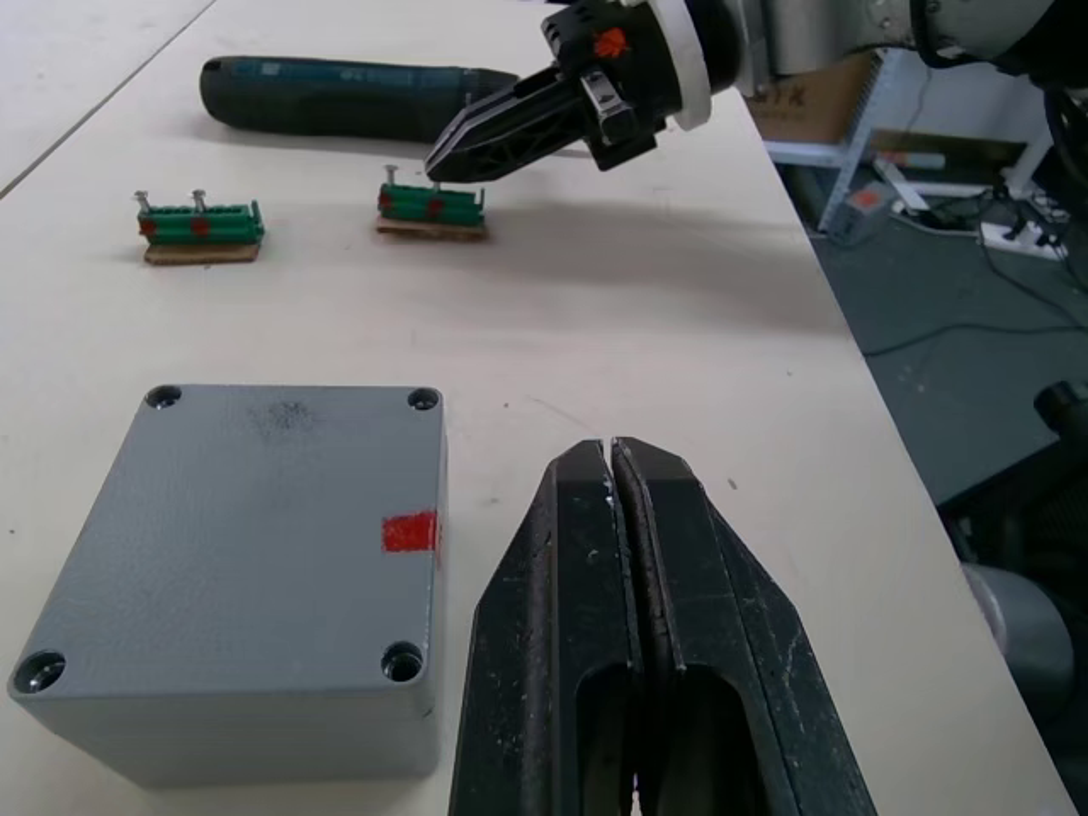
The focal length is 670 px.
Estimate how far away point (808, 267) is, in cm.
32.1
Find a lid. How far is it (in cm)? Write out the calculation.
Pixel: (257, 509)
Opposite edges: (77, 542), (437, 542)
Size in the image = 437 - 77 = 360 px
Real size ≈ 7.1 cm
Distance from the camera = focal length * real size / size in the image = 670 * 7.1 / 360 = 13.2 cm
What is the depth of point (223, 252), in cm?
27.6
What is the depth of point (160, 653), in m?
0.117
